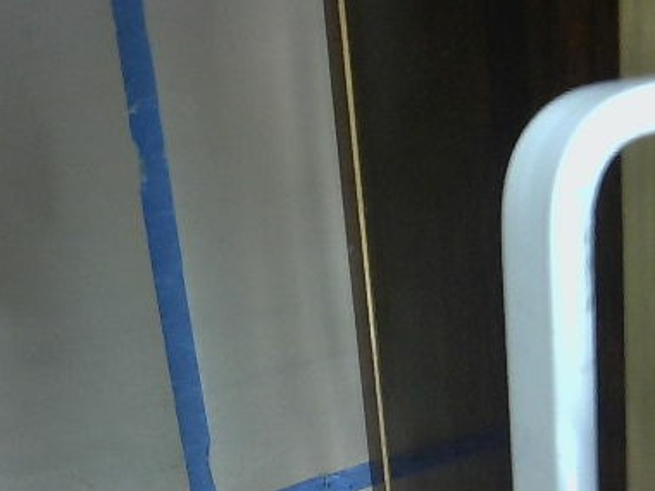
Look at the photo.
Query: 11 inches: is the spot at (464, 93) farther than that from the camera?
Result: no
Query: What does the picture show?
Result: A grey surface marked with strips of tape sits beside a dark brown panel with a thin light-coloured line, and a white curved bar is in front on the right.
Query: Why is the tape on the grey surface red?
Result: It's blue, not red.
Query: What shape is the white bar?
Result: Straight with a rounded bend
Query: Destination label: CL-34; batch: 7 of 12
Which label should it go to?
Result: It should go to CL-34.
